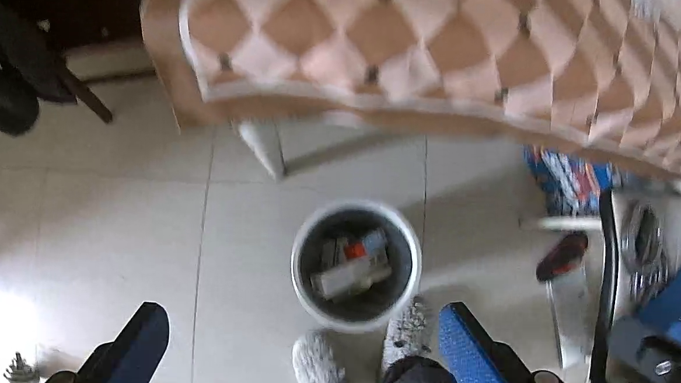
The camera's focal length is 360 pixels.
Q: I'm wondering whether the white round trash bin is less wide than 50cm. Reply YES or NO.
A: YES
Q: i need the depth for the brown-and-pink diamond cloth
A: I'd estimate 21.1cm.
